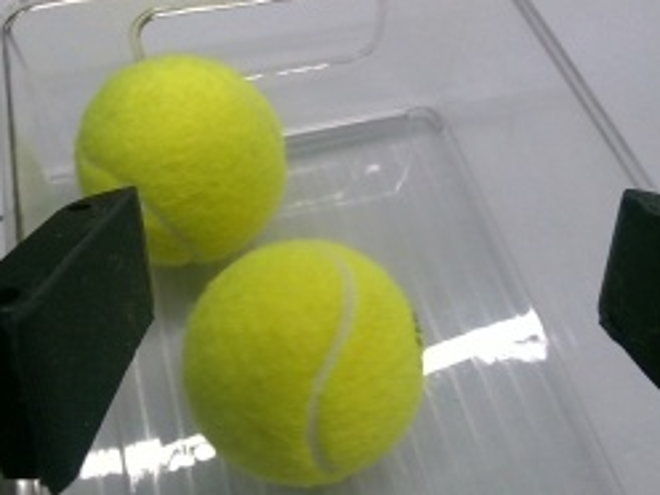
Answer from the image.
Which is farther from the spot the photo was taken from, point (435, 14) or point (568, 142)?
point (568, 142)
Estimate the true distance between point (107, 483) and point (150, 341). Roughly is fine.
5 centimetres
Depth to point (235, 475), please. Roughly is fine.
18 centimetres
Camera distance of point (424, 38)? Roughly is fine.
23 centimetres
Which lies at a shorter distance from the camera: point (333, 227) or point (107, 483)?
point (107, 483)
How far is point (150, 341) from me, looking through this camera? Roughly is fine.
20 centimetres
